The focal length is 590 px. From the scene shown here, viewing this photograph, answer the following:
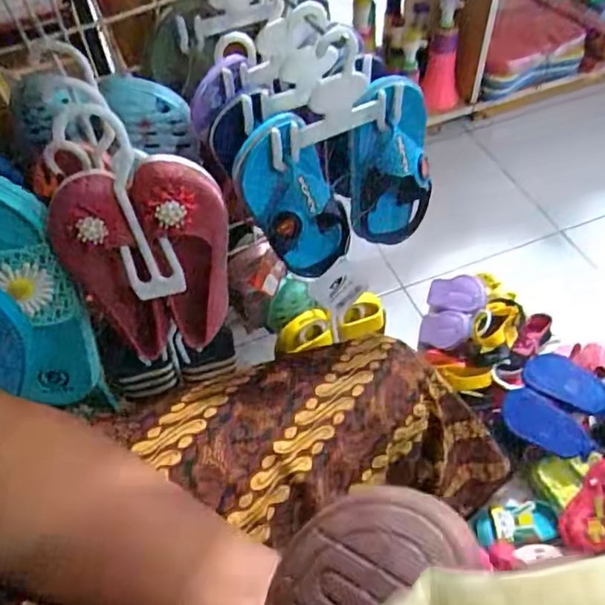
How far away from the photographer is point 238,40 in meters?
0.492

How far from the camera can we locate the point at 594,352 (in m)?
1.076

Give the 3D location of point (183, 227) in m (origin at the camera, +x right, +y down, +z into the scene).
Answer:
(-0.087, -0.055, 0.429)

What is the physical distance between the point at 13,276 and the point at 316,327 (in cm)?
35.1

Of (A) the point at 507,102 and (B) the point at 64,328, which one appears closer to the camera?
(B) the point at 64,328

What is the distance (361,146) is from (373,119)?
2.1 centimetres

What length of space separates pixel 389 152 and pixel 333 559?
310 millimetres

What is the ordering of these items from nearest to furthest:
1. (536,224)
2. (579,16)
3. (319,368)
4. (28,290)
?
(28,290) → (319,368) → (536,224) → (579,16)

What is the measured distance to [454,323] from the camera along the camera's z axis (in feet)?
3.496

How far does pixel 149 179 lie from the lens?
0.411 meters

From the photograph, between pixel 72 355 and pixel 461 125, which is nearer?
pixel 72 355

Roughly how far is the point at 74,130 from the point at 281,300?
34.2cm

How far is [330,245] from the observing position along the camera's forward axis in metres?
0.495

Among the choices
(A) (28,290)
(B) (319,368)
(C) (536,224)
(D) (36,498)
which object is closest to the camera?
(D) (36,498)

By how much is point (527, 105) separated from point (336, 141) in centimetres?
134.5

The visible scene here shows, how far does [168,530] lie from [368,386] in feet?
0.730

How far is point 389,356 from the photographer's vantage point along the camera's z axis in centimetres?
53.5

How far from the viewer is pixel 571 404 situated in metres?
0.946

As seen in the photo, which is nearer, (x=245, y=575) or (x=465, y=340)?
(x=245, y=575)

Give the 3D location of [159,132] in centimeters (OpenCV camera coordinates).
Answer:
(-11.9, -14.1, 48.5)

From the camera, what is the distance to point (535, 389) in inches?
38.00

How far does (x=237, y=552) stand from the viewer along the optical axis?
349 mm

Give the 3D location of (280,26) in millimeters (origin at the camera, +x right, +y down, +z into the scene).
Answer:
(-16, -205, 434)
